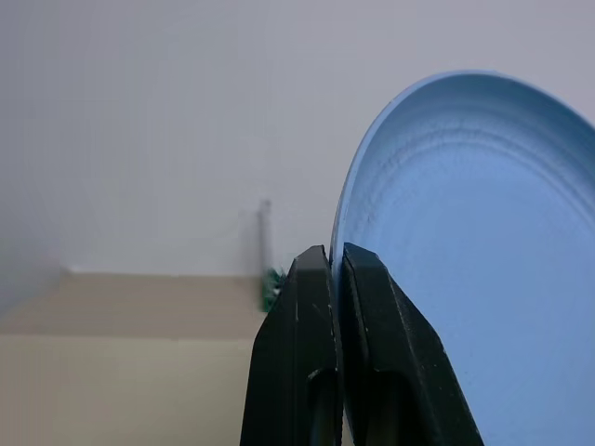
**Question:** Point (454, 224) or point (288, 298), which one's closer? Return JSON.
**Answer:** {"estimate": "point (288, 298)"}

**Question:** Is the gap between the camera and point (542, 368) smaller than 3 inches? Return JSON.
**Answer:** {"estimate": false}

**Question:** How far are point (476, 156) and point (581, 234) from each other? (Unit: inches) Return JSON.
**Answer:** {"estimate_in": 2.6}

**Question:** Can you tell how far point (559, 356) is from the camera? (Unit: inches) Return JSON.
**Answer:** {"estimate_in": 5.3}

**Question:** Taking 15 inches as the threshold, is point (476, 156) beyond it from the camera? Return JSON.
**Answer:** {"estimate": false}

